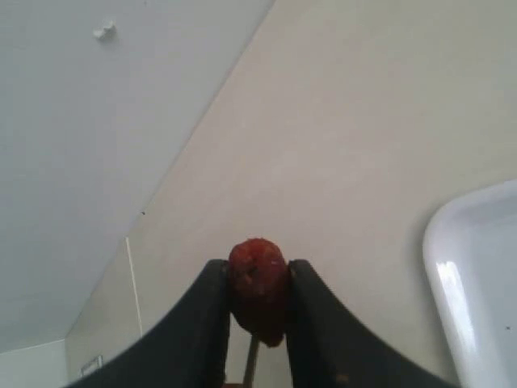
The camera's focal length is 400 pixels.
* **range to the reddish date at (257, 286) from gripper tips:** 0.6 inches
